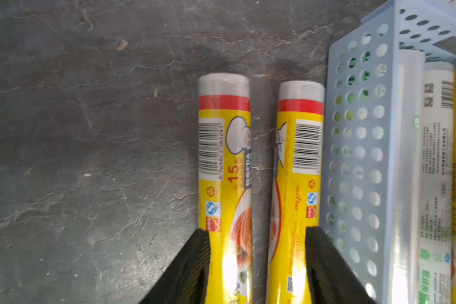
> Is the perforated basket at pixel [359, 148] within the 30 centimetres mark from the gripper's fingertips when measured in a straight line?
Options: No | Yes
Yes
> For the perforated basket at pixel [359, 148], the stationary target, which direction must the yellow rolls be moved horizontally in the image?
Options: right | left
right
